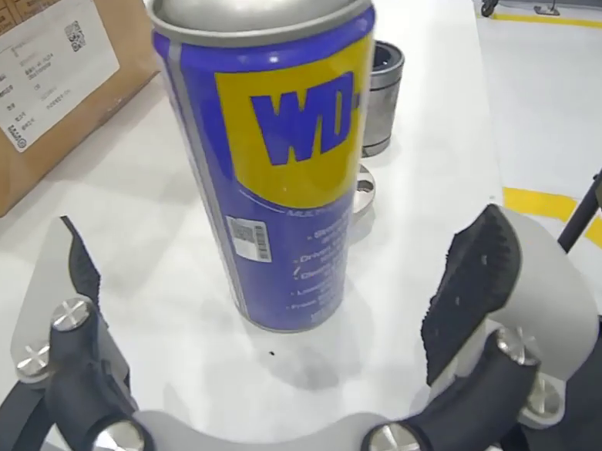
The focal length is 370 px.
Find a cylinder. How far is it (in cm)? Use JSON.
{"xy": [384, 95], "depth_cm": 24.4}
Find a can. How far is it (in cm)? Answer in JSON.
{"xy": [270, 113], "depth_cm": 10.0}
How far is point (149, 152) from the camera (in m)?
0.31
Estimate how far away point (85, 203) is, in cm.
27.5
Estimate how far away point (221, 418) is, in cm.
17.1
